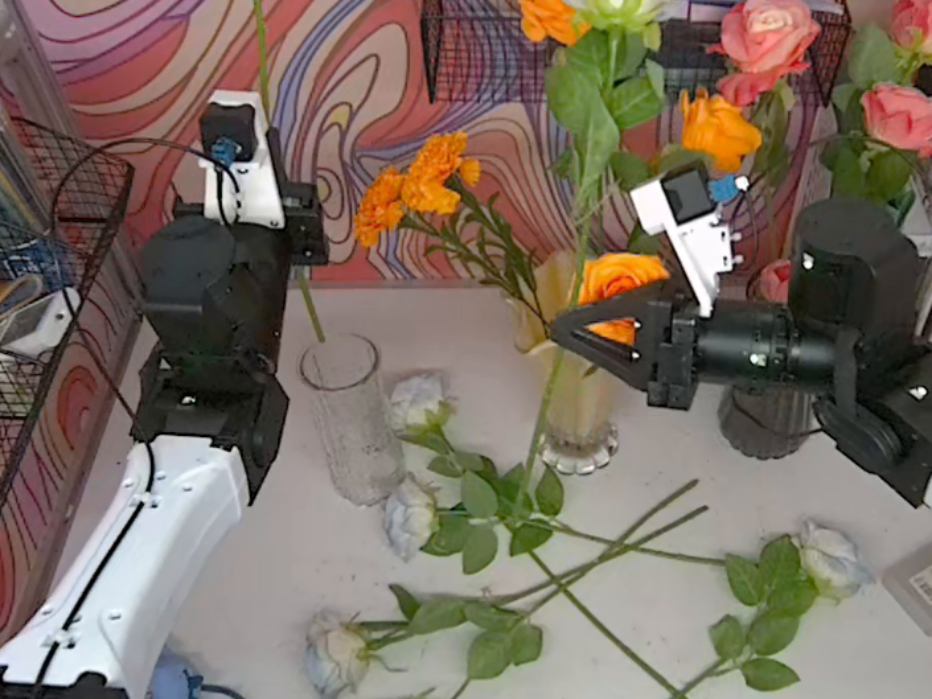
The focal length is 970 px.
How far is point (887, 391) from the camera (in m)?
0.551
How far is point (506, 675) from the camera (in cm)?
88.9
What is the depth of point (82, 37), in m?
1.004
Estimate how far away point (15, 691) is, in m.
0.440
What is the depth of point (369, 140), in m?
1.108
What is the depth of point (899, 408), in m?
0.548
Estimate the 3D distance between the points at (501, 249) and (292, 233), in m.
0.240
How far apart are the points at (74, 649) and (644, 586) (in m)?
0.607
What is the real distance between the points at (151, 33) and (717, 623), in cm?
82.7
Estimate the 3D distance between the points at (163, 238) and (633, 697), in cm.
57.9
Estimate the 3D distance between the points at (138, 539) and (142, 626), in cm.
6.1
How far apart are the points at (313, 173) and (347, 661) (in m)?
0.574
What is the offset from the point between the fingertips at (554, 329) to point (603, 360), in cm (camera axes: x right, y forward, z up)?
3.3, -1.5, -2.1
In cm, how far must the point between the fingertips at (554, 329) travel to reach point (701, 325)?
10.5
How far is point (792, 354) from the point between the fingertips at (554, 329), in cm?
16.1
